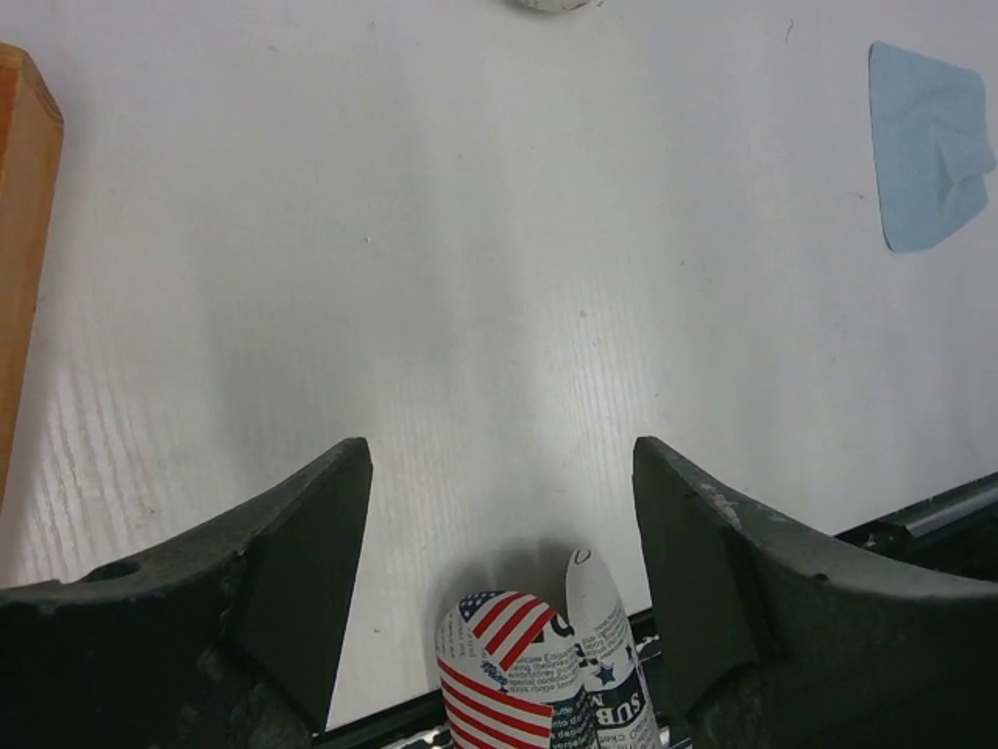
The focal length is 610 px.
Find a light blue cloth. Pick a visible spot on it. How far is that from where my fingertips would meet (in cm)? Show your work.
Where the fingertips would meet: pixel (498, 452), depth ≈ 14.9 cm
Light blue cloth: pixel (933, 155), depth ≈ 42.2 cm
Forward = object depth - fingertip depth = 42.2 - 14.9 = 27.3 cm
Right of the fingertips ≈ 30.1 cm
Down from the fingertips ≈ -17.2 cm
Total distance = √(forward² + right² + down²) = √(27.3² + 30.1² + (-17.2)²) = 44.1 cm
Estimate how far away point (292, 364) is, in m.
0.235
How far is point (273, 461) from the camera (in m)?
0.231
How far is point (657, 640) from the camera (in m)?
0.302
